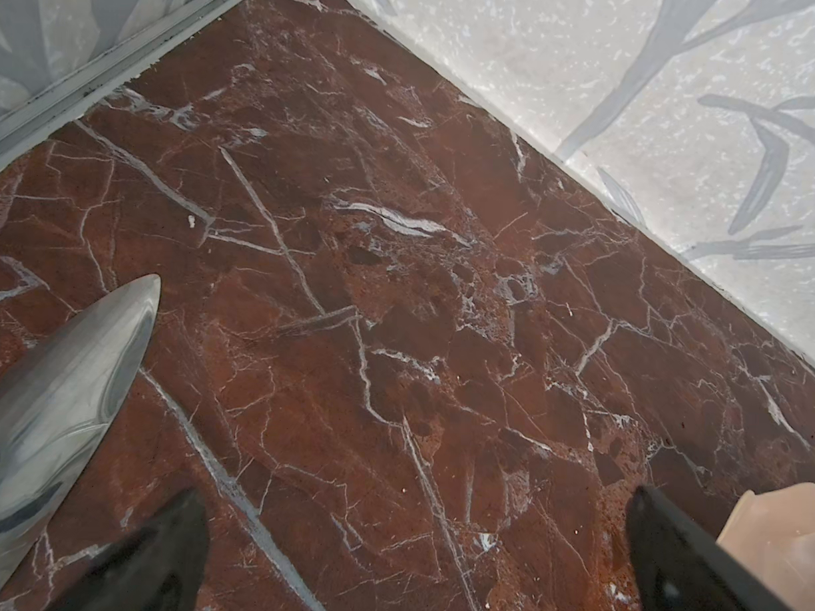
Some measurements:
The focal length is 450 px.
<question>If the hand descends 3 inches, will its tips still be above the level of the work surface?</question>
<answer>Yes.</answer>
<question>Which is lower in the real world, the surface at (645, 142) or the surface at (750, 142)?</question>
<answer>surface at (645, 142)</answer>
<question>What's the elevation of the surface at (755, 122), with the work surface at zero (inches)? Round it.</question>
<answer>5</answer>
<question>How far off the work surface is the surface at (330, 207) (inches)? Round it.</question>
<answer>0</answer>
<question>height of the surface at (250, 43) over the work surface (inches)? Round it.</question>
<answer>0</answer>
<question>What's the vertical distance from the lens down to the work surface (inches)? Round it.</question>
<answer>12</answer>
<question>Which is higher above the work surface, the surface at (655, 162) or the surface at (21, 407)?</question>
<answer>surface at (655, 162)</answer>
